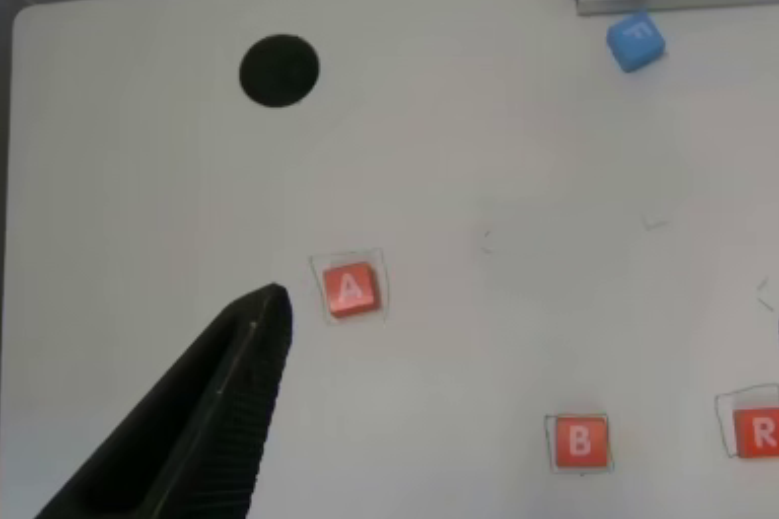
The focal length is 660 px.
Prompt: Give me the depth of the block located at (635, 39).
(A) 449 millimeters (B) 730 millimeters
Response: A

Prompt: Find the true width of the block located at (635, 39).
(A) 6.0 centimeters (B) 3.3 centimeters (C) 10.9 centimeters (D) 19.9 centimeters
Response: B

